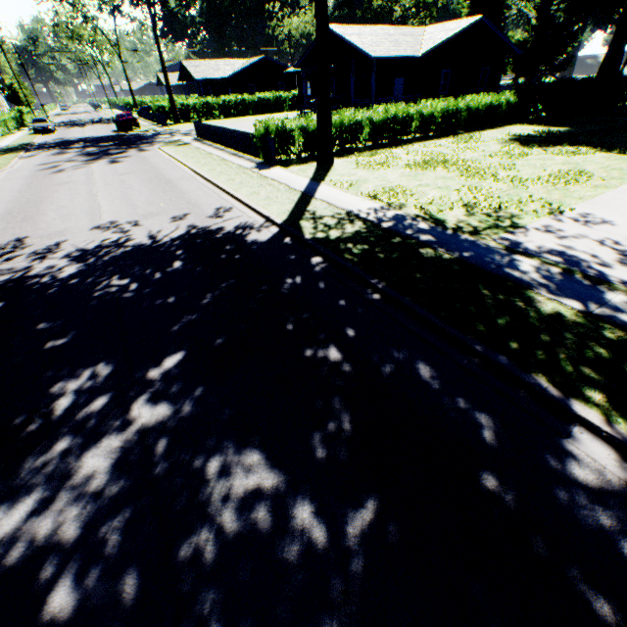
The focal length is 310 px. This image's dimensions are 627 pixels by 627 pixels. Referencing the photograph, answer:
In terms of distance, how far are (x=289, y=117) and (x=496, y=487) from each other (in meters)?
44.3

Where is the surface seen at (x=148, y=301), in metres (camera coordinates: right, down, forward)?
(-3.28, -0.24, 6.22)

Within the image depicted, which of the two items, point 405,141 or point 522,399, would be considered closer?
point 522,399

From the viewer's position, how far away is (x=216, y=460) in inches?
137

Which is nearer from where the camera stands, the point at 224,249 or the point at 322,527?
the point at 322,527

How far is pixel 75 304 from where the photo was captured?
20.6 ft

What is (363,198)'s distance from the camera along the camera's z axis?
34.5 ft

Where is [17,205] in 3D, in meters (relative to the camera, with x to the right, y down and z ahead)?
(-11.74, -4.29, 12.41)

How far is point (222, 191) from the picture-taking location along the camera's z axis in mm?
12594

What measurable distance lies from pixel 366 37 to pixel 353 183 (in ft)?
62.9

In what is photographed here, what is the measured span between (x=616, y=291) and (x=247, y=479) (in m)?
6.75

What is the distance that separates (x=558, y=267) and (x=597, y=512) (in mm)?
4876

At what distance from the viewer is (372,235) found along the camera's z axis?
799cm

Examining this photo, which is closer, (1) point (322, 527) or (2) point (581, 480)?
(1) point (322, 527)

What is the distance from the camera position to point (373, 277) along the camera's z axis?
6.30 m

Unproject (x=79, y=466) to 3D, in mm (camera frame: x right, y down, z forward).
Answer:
(-2617, 1717, 3512)

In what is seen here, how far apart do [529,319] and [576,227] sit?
16.2ft

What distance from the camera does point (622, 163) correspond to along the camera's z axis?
42.0 ft

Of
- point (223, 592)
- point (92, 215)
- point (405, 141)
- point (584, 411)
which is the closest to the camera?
point (223, 592)

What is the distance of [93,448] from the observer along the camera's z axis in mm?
3688

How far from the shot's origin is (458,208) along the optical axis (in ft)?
31.2

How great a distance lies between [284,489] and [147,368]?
9.28 ft

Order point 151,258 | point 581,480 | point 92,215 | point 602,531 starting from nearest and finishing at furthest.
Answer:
1. point 602,531
2. point 581,480
3. point 151,258
4. point 92,215
